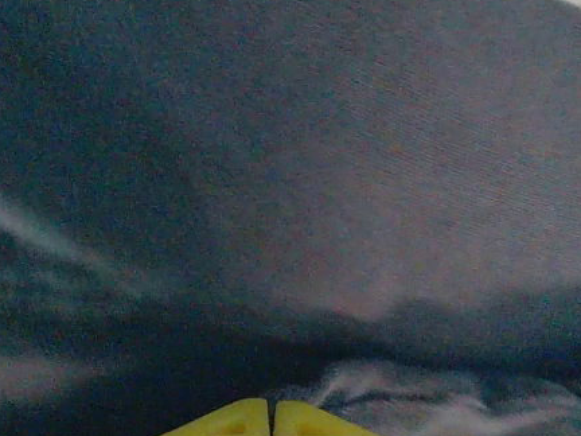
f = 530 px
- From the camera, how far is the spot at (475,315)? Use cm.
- 14.9 cm
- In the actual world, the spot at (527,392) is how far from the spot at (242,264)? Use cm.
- 8.9 cm
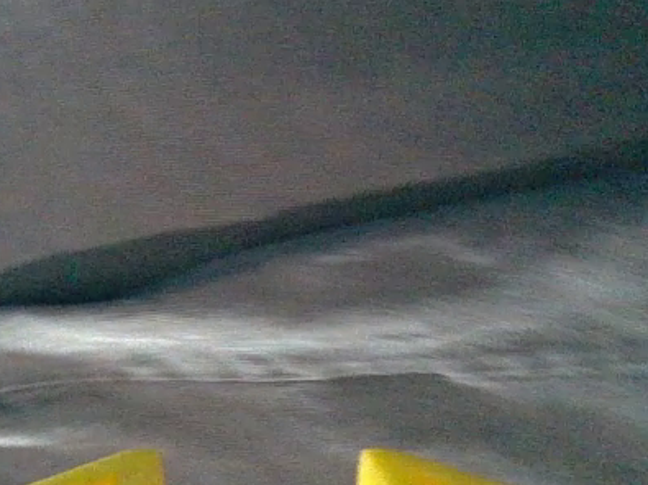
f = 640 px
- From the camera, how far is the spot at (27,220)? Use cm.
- 19.2 cm
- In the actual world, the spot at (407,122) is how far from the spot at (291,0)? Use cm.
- 3.8 cm
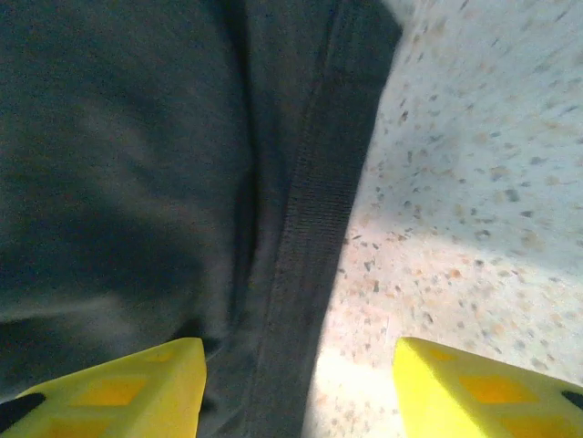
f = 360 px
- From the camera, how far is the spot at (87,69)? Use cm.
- 10.0 cm
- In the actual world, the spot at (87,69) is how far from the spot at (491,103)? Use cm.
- 12.4 cm
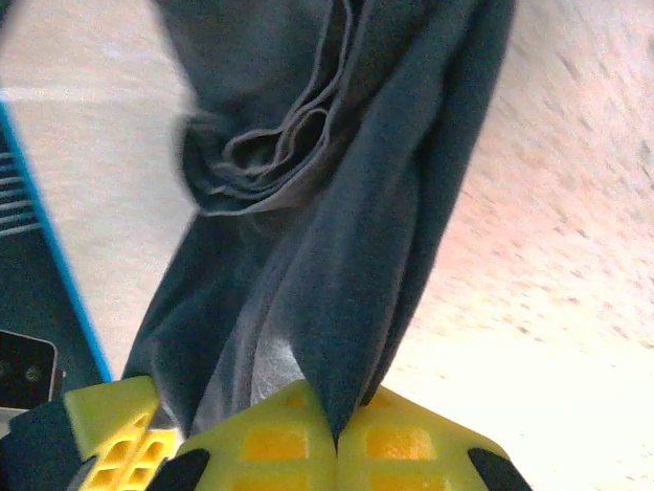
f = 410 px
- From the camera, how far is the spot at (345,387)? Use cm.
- 8.2 cm
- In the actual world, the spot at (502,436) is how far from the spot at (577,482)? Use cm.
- 3.8 cm
